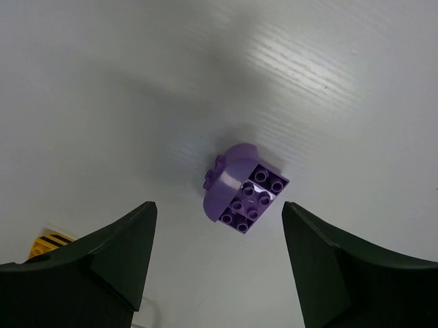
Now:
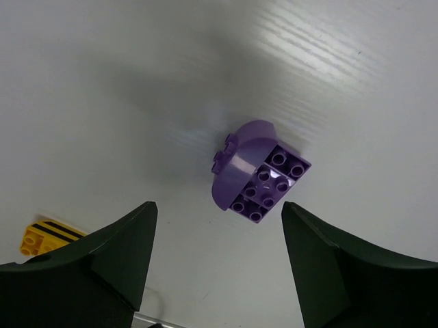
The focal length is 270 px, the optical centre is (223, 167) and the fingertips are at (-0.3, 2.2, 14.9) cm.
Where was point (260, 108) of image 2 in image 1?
[245, 133]
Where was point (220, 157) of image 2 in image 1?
[211, 175]
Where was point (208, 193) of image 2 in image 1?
[200, 207]
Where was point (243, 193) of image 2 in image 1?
[231, 207]
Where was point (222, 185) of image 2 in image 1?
[212, 199]
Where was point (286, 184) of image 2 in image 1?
[268, 198]
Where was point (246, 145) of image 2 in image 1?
[232, 164]
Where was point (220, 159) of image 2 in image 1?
[211, 177]
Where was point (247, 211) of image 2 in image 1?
[235, 222]
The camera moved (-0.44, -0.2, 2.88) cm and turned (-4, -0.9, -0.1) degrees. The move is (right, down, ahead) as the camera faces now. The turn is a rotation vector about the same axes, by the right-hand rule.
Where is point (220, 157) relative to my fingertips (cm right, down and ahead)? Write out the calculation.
Same point in image 1: (211, 175)
Lens distortion: small
Corrected for the turn = (211, 175) rotated by (4, 0.9, 0.1) degrees = (215, 156)
Shift in x = 215 - 220 = -5 px, too small to triangulate
Depth by eye ≈ 18.6 cm
Right of the camera = (x - centre x) × depth / focal length = (220 - 223) × 18.6 / 270 = -0.2 cm
Down from the camera = (y - centre y) × depth / focal length = (157 - 167) × 18.6 / 270 = -0.7 cm
From the fingertips = (right, down, depth) - fingertips = (-0.2, -0.7, 18.6) - (-0.3, 2.2, 14.9) = (0.1, -2.9, 3.7) cm
Between the fingers? no
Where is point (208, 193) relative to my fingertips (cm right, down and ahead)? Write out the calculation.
Same point in image 1: (200, 207)
Lens distortion: small
Corrected for the turn = (200, 207) rotated by (4, 0.9, 0.1) degrees = (204, 188)
Shift in y = 188 - 193 = -5 px, too small to triangulate
Depth by eye ≈ 22.0 cm
Right of the camera = (x - centre x) × depth / focal length = (208 - 223) × 22.0 / 270 = -1.2 cm
Down from the camera = (y - centre y) × depth / focal length = (193 - 167) × 22.0 / 270 = 2.1 cm
From the fingertips = (right, down, depth) - fingertips = (-1.2, 2.1, 22.0) - (-0.3, 2.2, 14.9) = (-0.9, -0.1, 7.1) cm
Between the fingers? no
